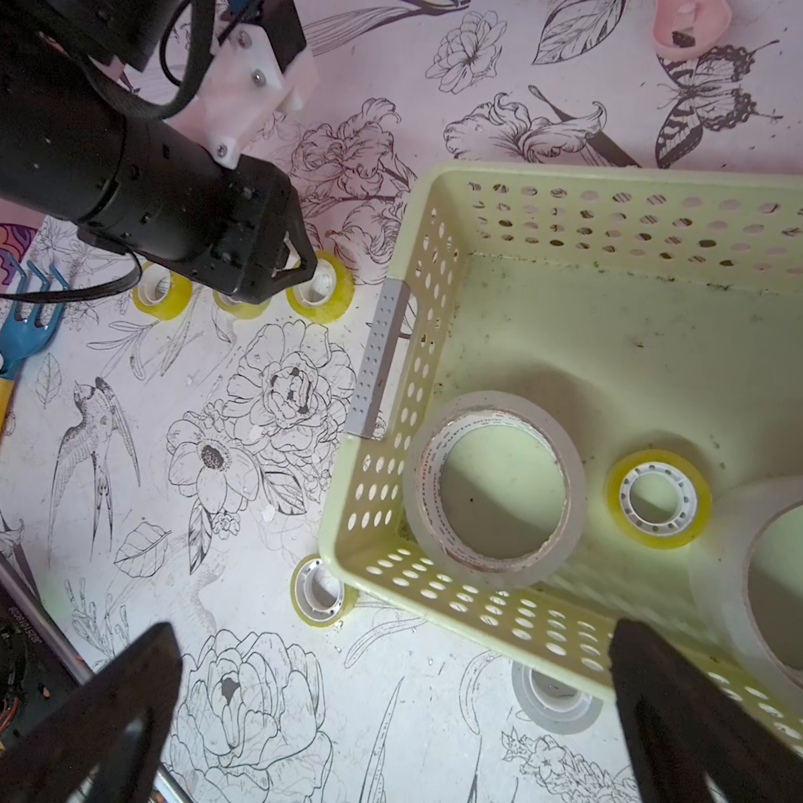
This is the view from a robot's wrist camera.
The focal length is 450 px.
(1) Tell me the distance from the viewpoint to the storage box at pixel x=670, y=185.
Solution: approximately 20.6 cm
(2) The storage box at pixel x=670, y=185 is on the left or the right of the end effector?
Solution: right
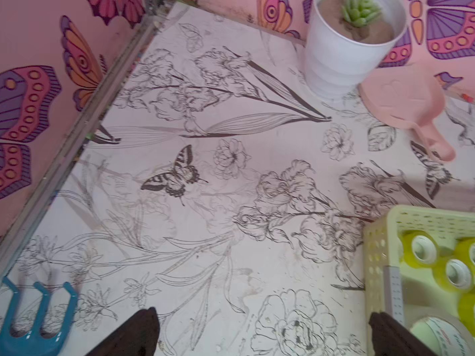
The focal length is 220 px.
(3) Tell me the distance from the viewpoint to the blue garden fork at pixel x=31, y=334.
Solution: approximately 25.2 cm
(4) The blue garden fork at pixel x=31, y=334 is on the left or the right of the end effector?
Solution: left
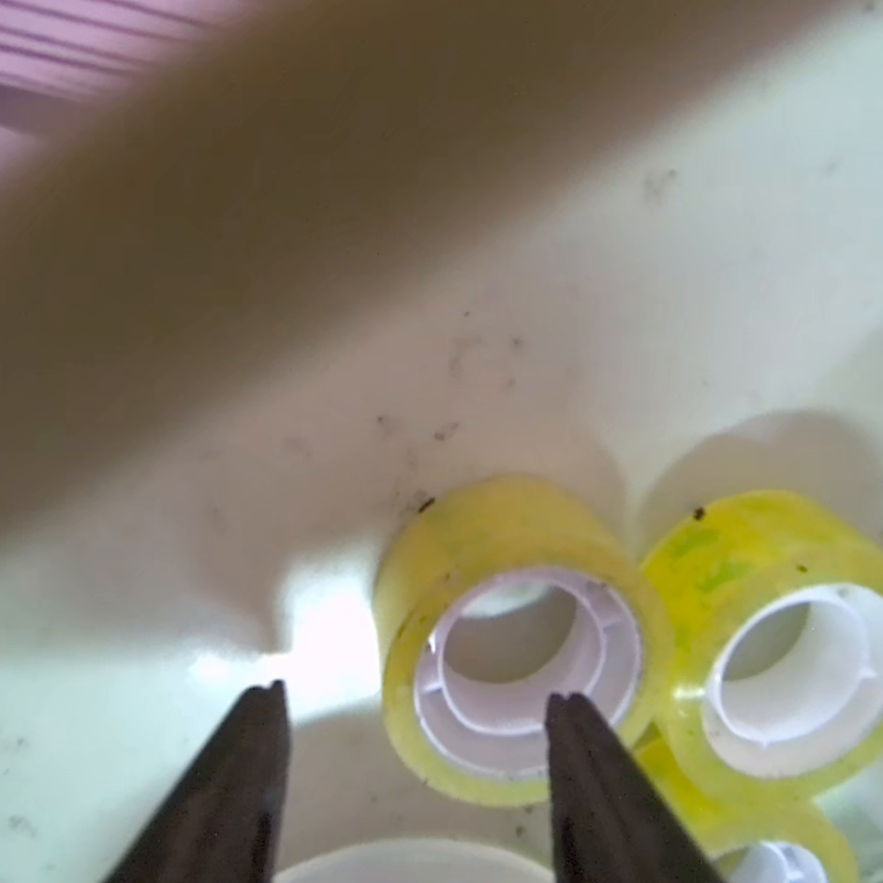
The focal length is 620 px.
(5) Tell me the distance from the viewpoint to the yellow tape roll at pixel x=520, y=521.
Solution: approximately 9.2 cm
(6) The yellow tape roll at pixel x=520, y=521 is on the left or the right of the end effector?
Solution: right
